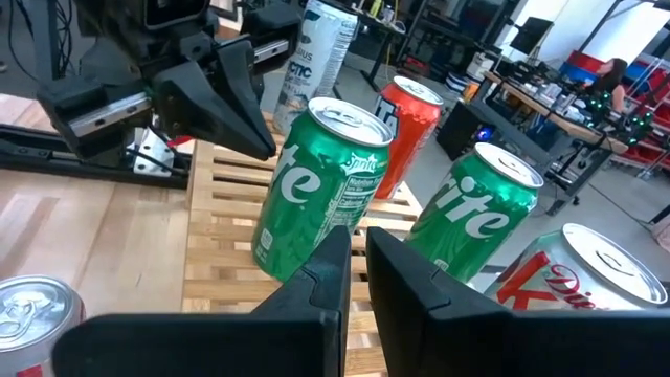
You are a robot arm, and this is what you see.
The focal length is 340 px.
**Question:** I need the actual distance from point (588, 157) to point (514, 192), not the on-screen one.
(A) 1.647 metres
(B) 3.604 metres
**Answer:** B

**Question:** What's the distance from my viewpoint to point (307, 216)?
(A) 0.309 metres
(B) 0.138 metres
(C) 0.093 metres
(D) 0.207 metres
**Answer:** D

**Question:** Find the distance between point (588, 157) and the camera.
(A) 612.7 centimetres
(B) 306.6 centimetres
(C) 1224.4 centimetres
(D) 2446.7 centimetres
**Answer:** B

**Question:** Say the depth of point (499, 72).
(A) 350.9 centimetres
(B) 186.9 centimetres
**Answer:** A

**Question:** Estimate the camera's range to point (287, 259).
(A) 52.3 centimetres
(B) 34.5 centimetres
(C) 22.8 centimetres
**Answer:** C

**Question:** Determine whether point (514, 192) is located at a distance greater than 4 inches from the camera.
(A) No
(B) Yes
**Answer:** B

